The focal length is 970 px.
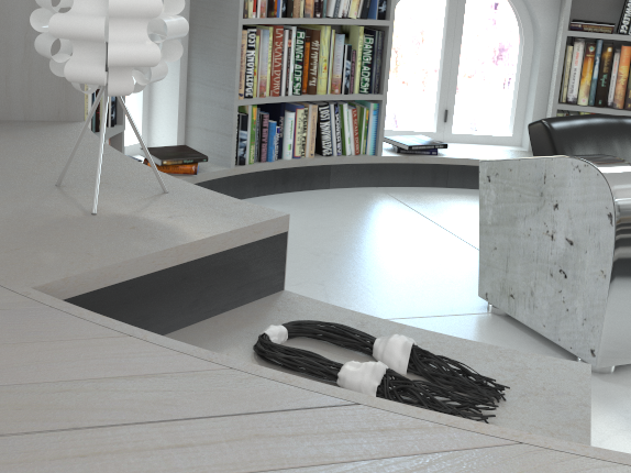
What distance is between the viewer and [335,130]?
17.0ft

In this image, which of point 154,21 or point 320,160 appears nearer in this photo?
point 154,21

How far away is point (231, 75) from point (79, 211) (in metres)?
2.77

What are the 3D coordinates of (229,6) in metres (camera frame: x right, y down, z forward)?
(-0.41, -1.10, 4.59)

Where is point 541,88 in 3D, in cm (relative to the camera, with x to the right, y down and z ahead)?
(129, -85, 564)

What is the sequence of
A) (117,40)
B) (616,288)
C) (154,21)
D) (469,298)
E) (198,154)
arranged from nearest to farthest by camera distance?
(117,40), (154,21), (616,288), (469,298), (198,154)

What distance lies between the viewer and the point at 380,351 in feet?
5.91

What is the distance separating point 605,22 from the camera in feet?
17.5

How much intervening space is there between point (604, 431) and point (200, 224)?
1.43 m

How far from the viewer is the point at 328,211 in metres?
4.79

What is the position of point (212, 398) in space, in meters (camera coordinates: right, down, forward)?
(-0.13, 0.20, 1.24)

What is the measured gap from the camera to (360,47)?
5.13 metres

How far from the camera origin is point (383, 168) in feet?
17.5

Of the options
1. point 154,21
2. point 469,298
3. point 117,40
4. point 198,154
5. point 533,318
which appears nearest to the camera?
point 117,40

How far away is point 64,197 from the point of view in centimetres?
209

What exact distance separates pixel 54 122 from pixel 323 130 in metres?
2.41

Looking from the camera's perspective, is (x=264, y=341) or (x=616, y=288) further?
(x=616, y=288)

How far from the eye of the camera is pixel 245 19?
4.60 metres

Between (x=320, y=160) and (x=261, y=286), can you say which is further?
(x=320, y=160)

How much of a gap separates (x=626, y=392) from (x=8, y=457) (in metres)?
2.37

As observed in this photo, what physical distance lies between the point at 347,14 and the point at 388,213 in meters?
1.08

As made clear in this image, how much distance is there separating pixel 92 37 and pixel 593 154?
1.92 m

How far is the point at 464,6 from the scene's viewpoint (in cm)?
561
